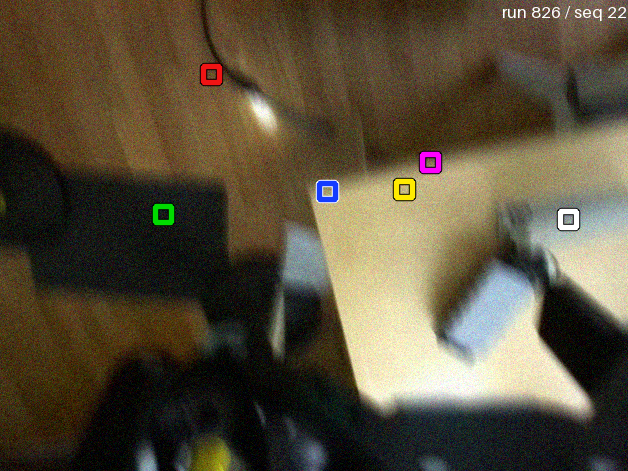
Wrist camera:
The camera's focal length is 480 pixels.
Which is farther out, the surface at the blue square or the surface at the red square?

surface at the red square

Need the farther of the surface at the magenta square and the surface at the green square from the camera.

surface at the green square

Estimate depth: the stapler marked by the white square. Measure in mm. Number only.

491

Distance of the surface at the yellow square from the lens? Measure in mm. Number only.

535

